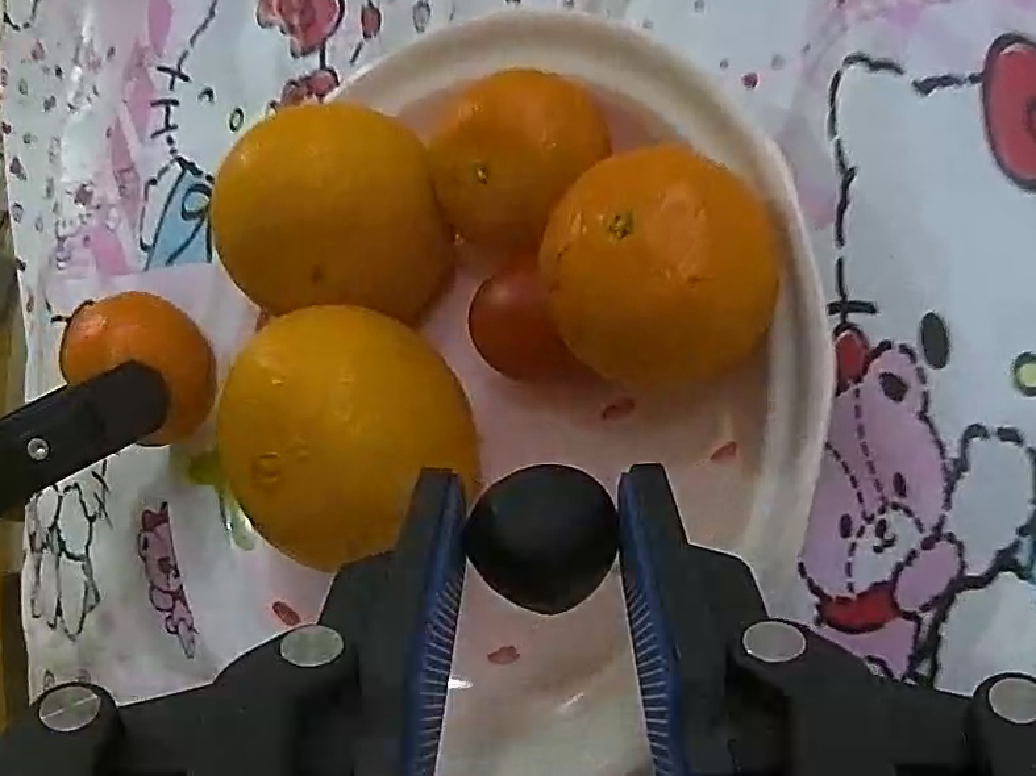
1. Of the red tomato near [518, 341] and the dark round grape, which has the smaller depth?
the dark round grape
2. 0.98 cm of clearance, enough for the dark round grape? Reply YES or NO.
NO
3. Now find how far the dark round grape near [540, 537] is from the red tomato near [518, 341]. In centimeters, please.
6.5 cm
